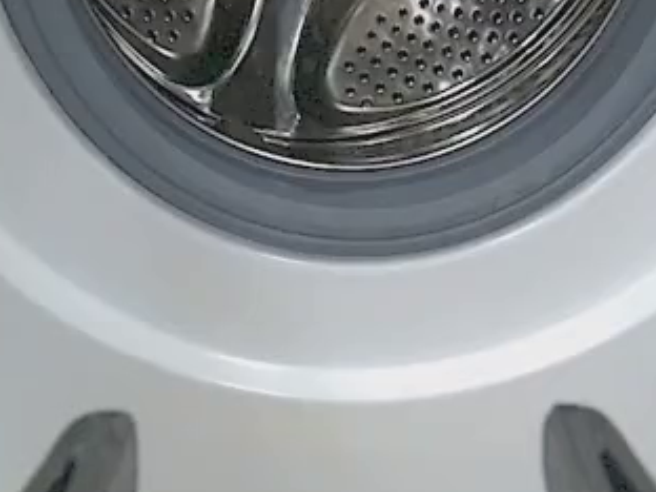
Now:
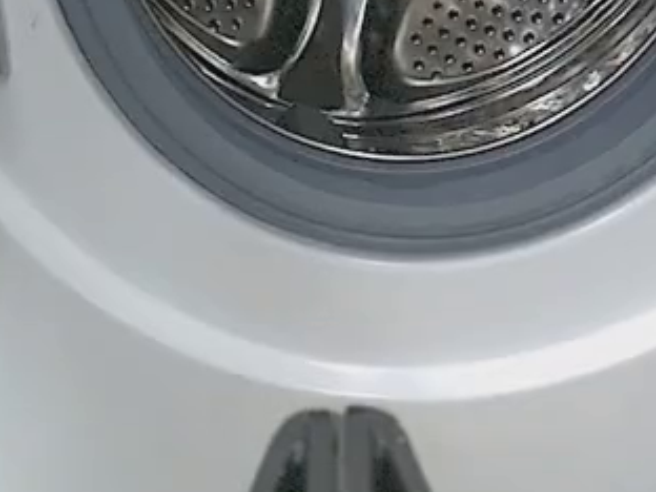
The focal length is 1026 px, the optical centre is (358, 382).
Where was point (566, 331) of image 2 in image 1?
[472, 341]
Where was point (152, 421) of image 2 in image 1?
[56, 405]
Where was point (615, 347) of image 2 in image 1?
[517, 360]
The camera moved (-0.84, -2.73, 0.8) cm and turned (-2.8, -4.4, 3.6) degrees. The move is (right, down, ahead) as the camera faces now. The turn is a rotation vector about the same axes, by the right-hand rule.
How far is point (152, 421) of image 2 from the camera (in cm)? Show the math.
Same point in image 1: (56, 405)
Lens distortion: small
Without the rotation = (56, 405) rotated by (2.8, 4.4, -3.6) degrees = (140, 371)
Parallax in y = 371 - 421 = -50 px
Pixels from centre = 371 - 382 = -11 px
Depth = (focal length * move down - pixels from centre * move ahead) / parallax = (1026 * (-2.73) - (-11) * 0.8) / (-50) = (-2800.98 - (-8.8)) / (-50) = -2792.18 / (-50) = 55.8 cm
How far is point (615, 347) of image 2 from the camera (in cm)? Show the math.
Same point in image 1: (517, 360)
Lens distortion: small
Without the rotation = (517, 360) rotated by (2.8, 4.4, -3.6) degrees = (596, 296)
Parallax in y = 296 - 347 = -51 px
Pixels from centre = 296 - 382 = -86 px
Depth = (focal length * move down - pixels from centre * move ahead) / parallax = (1026 * (-2.73) - (-86) * 0.8) / (-51) = (-2800.98 - (-68.8)) / (-51) = -2732.18 / (-51) = 53.6 cm
